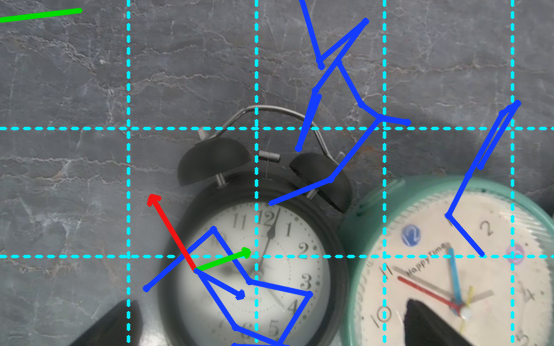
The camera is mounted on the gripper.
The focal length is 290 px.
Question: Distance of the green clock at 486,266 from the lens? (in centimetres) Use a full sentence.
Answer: The camera is separated from the green clock at 486,266 by 15.4 centimeters.

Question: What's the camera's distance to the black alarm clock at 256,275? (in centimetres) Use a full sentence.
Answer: From the viewpoint of this photo, the black alarm clock at 256,275 is 13.5 centimeters away.

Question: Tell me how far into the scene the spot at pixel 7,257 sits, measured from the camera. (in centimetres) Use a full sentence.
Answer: In this image, the depth of the spot at pixel 7,257 is roughly 15.9 centimeters.

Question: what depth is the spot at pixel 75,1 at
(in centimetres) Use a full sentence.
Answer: Looking through the camera, the spot at pixel 75,1 is about 15.5 centimeters away.

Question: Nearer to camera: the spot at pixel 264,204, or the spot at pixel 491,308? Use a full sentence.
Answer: The nearer to the camera, of the spot at pixel 264,204 and the spot at pixel 491,308, is the spot at pixel 264,204.

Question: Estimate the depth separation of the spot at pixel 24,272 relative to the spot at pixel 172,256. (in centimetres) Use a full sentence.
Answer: Behind the spot at pixel 172,256, at a greater camera distance, sits the spot at pixel 24,272, by 3.7 centimeters.

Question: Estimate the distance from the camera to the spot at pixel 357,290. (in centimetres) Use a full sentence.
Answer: Along the camera's viewing axis, the spot at pixel 357,290 is 14.0 centimeters out.

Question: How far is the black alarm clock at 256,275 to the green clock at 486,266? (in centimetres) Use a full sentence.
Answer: Measured in 3D, the distance from the black alarm clock at 256,275 to the green clock at 486,266 is 11.9 centimeters.

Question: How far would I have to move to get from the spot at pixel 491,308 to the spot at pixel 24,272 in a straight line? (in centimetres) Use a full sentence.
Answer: The spot at pixel 24,272 lies at a distance from the spot at pixel 491,308 of about 24.9 centimeters.

